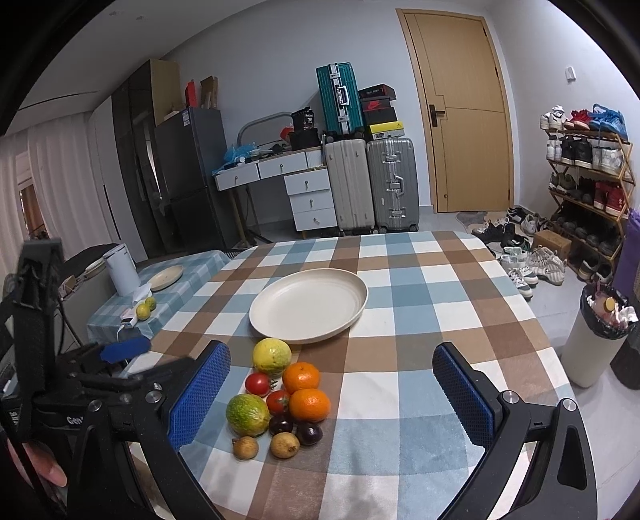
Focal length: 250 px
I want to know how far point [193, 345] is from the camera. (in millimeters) 368 millimeters
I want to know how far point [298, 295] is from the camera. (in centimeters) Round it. 45 centimeters
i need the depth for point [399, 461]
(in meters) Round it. 0.17 meters
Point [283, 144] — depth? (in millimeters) 1950 millimeters
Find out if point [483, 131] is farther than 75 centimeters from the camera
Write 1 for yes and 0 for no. 1
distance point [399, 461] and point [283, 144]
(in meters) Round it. 2.29 meters
